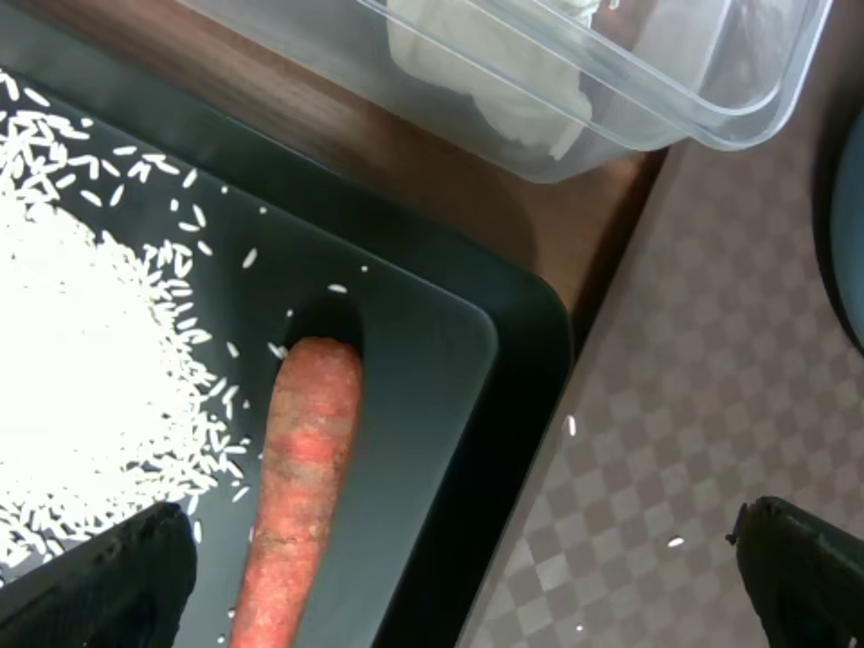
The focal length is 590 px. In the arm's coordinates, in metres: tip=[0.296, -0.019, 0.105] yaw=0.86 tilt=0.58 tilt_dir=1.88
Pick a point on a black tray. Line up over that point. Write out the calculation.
Black tray: pixel (458, 342)
Spot straight below the gripper: (361, 440)
Offset right in the picture ≈ 0.038 m
Offset up in the picture ≈ 0.031 m
Picture right, in the arm's axes = (cos(yaw), sin(yaw)) = (cos(0.86), sin(0.86)) = (0.652, 0.758)
Picture up, in the arm's axes = (-sin(yaw), cos(yaw)) = (-0.758, 0.652)
Move = offset right × picture right + offset up × picture up = 0.038 × (0.652, 0.758) + 0.031 × (-0.758, 0.652) = (0.001, 0.049) m
New position = tip + move = (0.296, -0.019) + (0.001, 0.049) = (0.297, 0.030) m
Length of the move = √(0.001² + 0.049²) = 0.049 m
Lined up before the move (within 0.02 m)? 0.049 ≥ 0.02, so no
